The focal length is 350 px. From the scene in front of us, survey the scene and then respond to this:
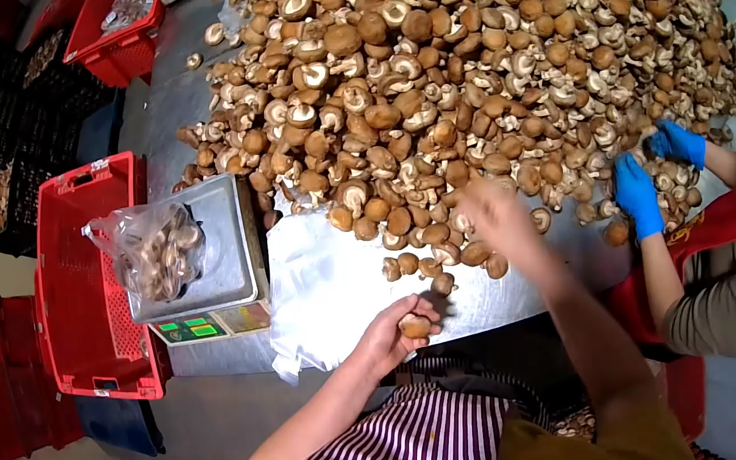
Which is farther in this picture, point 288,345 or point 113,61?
point 113,61

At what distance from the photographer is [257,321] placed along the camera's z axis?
65.1 centimetres

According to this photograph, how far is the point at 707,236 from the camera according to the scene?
1.276 ft

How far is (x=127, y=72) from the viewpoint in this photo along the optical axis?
3.410 feet

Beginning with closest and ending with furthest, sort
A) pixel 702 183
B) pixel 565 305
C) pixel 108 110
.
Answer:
pixel 565 305 < pixel 702 183 < pixel 108 110

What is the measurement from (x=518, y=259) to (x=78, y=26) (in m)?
1.52

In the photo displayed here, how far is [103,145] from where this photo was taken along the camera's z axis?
164.8 centimetres

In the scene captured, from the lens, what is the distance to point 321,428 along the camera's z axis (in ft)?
1.32

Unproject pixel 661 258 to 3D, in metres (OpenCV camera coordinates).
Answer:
(0.451, 0.056, 0.398)

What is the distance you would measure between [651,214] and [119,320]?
4.825ft

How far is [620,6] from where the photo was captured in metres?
0.39

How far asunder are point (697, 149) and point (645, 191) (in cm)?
18.5

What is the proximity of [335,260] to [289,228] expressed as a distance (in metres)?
0.10

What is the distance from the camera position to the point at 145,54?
0.95 metres

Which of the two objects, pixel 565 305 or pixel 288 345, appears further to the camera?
pixel 288 345

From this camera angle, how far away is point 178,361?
2.358 ft

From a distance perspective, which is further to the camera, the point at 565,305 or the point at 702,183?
the point at 702,183

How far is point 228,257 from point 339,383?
0.32 m

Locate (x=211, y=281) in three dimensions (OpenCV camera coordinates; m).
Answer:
(-0.298, 0.102, 0.614)

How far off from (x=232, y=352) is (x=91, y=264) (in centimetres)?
139.5

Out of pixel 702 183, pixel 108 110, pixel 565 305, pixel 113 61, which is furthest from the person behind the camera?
pixel 108 110

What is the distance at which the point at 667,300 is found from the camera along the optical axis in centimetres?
37.1

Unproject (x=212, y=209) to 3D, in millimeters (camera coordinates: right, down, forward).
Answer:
(-303, -35, 633)
